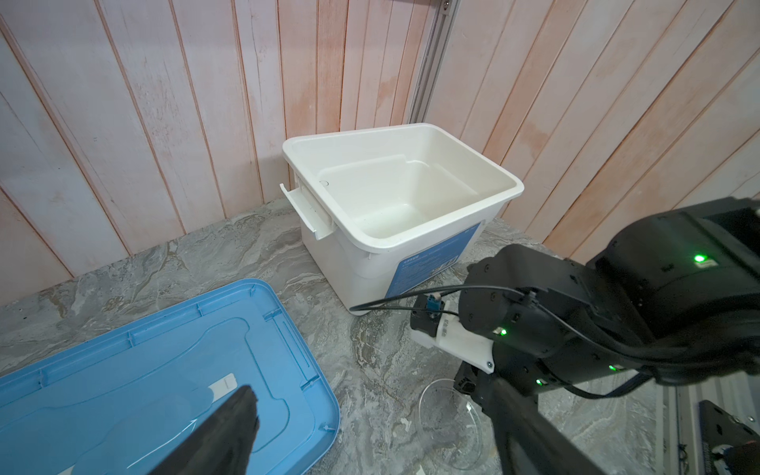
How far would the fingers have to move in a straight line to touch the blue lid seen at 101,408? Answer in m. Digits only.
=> 0.351
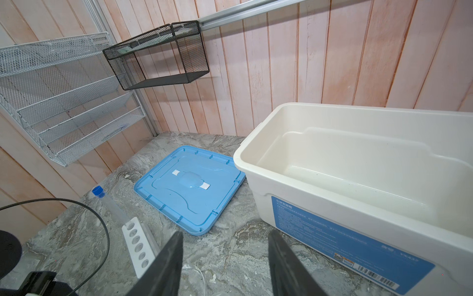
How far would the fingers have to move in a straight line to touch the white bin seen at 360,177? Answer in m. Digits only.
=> 0.410
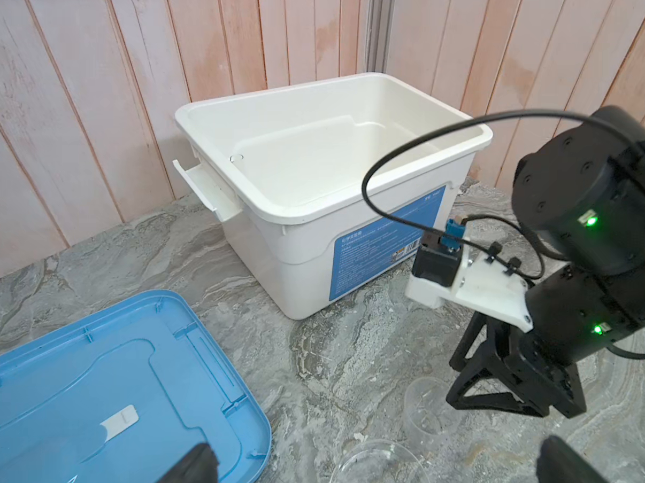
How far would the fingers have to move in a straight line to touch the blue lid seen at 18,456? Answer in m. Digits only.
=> 0.376
